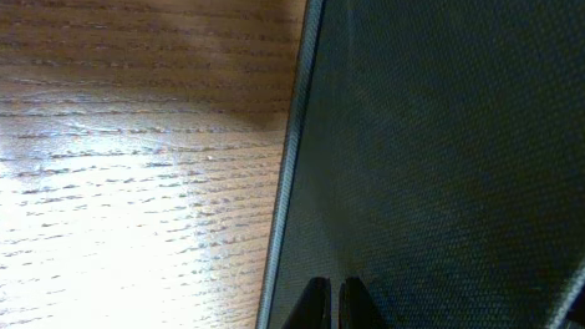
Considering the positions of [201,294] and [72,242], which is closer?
[72,242]

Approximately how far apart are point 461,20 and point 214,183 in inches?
3.13

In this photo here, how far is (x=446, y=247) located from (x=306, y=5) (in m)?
0.069

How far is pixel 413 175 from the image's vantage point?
0.074 m

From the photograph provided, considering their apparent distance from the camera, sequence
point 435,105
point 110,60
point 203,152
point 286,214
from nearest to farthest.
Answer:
1. point 435,105
2. point 110,60
3. point 203,152
4. point 286,214

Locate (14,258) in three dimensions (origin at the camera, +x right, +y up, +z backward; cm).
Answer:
(-6.6, -2.3, -10.4)

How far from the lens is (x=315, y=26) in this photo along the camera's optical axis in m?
0.104

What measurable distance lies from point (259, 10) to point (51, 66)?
0.151 feet

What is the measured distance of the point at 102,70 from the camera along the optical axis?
0.091 m

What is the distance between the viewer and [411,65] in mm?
72

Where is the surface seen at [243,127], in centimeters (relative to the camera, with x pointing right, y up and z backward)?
(-1.3, 1.0, -11.3)

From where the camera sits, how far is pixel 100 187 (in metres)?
0.104

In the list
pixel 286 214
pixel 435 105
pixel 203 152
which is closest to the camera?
pixel 435 105

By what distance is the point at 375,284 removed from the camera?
8.8cm

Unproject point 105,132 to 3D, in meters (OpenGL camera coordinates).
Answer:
(-0.043, 0.007, -0.098)

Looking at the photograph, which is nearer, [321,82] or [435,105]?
[435,105]

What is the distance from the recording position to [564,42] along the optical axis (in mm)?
47

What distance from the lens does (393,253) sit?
81 mm

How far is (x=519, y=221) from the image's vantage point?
5.4 cm

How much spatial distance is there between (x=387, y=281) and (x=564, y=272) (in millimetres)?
39

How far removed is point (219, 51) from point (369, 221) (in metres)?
0.054

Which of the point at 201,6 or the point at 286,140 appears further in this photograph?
the point at 286,140
